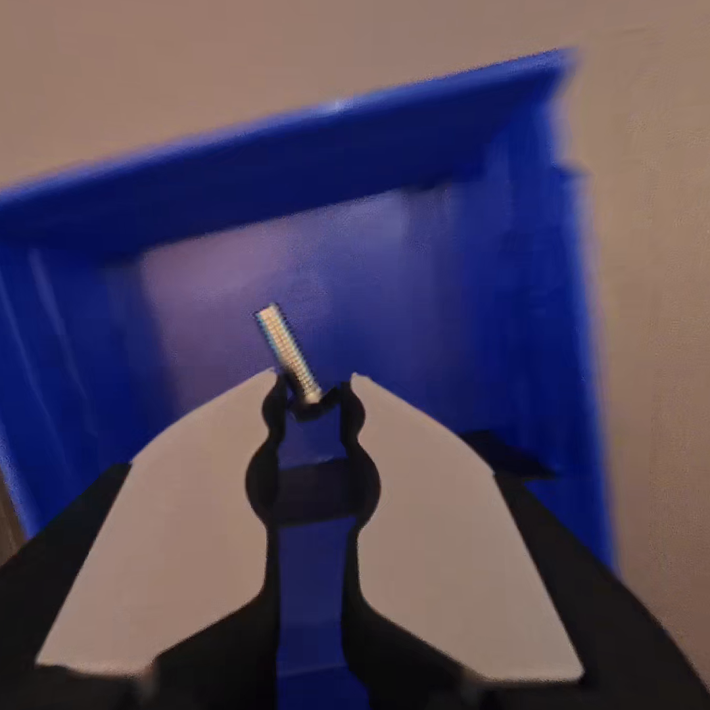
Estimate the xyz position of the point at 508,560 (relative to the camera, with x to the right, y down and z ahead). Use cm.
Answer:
(2.2, 3.1, 7.7)

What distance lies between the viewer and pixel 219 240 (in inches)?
10.72

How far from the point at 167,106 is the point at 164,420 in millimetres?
156

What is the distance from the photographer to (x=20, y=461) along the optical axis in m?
0.185

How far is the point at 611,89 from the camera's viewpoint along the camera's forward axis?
0.899 feet

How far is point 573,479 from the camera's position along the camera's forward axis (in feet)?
0.670

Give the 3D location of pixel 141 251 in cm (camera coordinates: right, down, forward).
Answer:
(-11.0, -5.0, 27.1)

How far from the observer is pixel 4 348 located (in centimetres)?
19.3

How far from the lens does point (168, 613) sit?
0.207 feet

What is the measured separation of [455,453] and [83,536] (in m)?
0.065

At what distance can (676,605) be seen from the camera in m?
0.309

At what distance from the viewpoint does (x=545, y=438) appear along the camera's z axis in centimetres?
22.0

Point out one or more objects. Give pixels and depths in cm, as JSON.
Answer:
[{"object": "blue bin", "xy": [541, 282], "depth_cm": 20.2}, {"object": "silver threaded bolt", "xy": [288, 352], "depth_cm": 14.0}]
